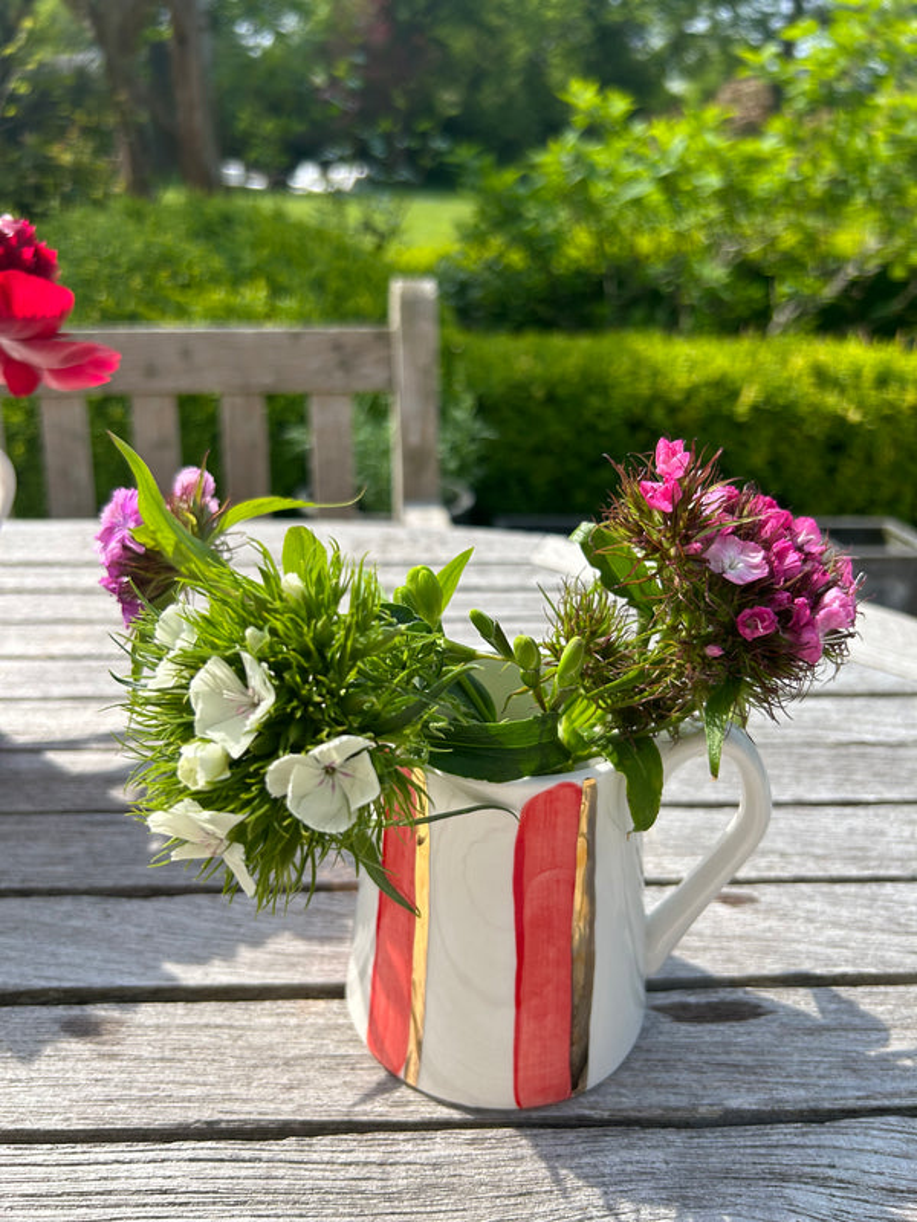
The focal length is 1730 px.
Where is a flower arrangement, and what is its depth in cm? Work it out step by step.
Pixel: (398, 695)
Endpoints: (129, 714), (856, 598)
Apparent size = sqrt((856 - 129)^2 + (714 - 598)^2) = 736 px
Real size ≈ 19.4 cm
Depth = focal length * real size / apparent size = 1730 * 19.4 / 736 = 45.6 cm
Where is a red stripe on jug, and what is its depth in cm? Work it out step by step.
Pixel: (544, 943)
Endpoints: (535, 1105), (554, 787)
Apparent size = sqrt((554 - 535)^2 + (1105 - 787)^2) = 319 px
Real size ≈ 8.9 cm
Depth = focal length * real size / apparent size = 1730 * 8.9 / 319 = 48.3 cm
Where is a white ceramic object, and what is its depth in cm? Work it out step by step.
Pixel: (528, 932)
Endpoints: (378, 1057), (751, 746)
Apparent size = sqrt((751 - 378)^2 + (1057 - 746)^2) = 486 px
Real size ≈ 13.7 cm
Depth = focal length * real size / apparent size = 1730 * 13.7 / 486 = 48.8 cm
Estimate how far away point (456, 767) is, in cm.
46.5
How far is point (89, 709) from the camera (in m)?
0.675
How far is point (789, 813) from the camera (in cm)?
61.6
